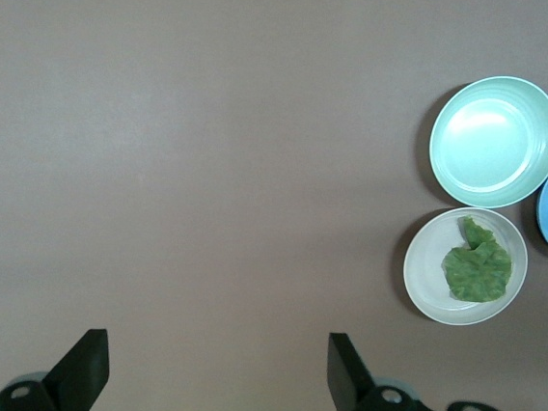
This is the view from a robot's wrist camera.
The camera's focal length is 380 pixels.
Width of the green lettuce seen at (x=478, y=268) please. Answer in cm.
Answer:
~10.9 centimeters
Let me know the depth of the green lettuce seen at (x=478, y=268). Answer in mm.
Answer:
~609 millimeters
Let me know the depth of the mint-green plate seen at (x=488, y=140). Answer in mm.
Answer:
~582 millimeters
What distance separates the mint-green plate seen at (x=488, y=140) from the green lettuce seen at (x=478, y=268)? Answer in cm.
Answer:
~20.7 centimeters
